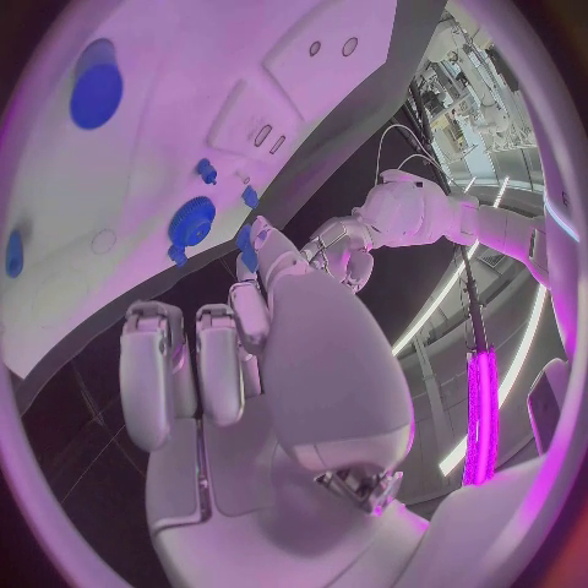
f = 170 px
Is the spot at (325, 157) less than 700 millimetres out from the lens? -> Yes
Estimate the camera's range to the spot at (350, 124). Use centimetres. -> About 27.0 centimetres
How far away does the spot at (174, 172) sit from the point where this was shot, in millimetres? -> About 105 millimetres
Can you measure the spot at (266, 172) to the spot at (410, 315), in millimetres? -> About 1366 millimetres
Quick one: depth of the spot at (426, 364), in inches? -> About 73.8 inches
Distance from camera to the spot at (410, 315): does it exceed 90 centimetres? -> Yes
